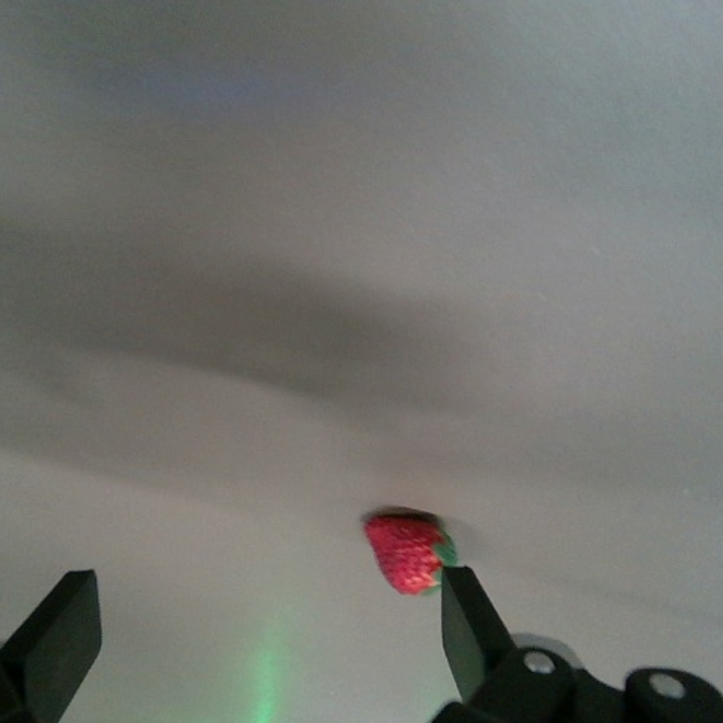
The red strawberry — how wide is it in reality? About 0.031 m
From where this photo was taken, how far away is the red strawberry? About 0.242 m
